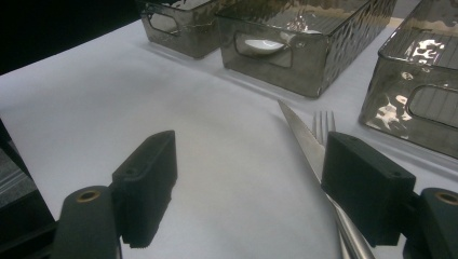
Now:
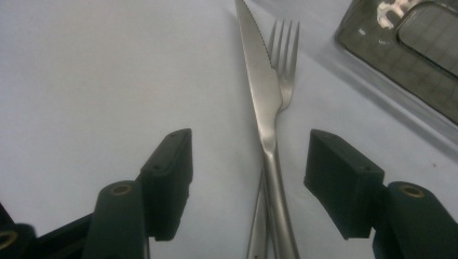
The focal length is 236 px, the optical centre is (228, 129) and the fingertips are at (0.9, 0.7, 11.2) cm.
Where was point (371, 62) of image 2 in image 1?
[395, 134]
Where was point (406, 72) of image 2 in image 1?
[428, 137]
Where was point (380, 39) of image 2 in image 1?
[396, 117]
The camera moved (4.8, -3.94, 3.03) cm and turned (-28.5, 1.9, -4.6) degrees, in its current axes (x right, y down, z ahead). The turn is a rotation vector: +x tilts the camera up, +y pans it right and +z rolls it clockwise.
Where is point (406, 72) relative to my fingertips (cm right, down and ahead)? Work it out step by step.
Match in image 1: (428, 137)
Lens distortion: small
Without the rotation = (428, 137) rotated by (28.5, -1.9, 4.6) degrees = (437, 31)
Disparity in y = 31 - 72 = -41 px
Pixels from centre = 31 - 129 = -98 px
Depth = (focal length * move down - pixels from centre * move ahead) / disparity = (236 * (-3.94) - (-98) * 3.03) / (-41) = (-929.84 - (-296.94)) / (-41) = -632.9 / (-41) = 15.4 cm
Right of the camera: about 11.8 cm
Down from the camera: about -3.8 cm
Offset = (right, down, depth) - fingertips = (11.8, -3.8, 15.4) - (0.9, 0.7, 11.2) = (10.9, -4.5, 4.2) cm
Between the fingers? no
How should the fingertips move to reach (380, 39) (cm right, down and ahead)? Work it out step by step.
Match in image 1: (396, 117)
Lens distortion: small
Without the rotation = (396, 117) rotated by (28.5, -1.9, 4.6) degrees = (414, 4)
Disparity in y = 4 - 39 = -35 px
Pixels from centre = 4 - 129 = -125 px
Depth = (focal length * move down - pixels from centre * move ahead) / disparity = (236 * (-3.94) - (-125) * 3.03) / (-35) = (-929.84 - (-378.75)) / (-35) = -551.09 / (-35) = 15.7 cm
Right of the camera = (x - centre x) * depth / focal length = (380 - 228) * 15.7 / 236 = 10.1 cm
Down from the camera = (y - centre y) * depth / focal length = (39 - 129) * 15.7 / 236 = -6.0 cm
Offset = (right, down, depth) - fingertips = (10.1, -6.0, 15.7) - (0.9, 0.7, 11.2) = (9.2, -6.7, 4.5) cm
Between the fingers? no
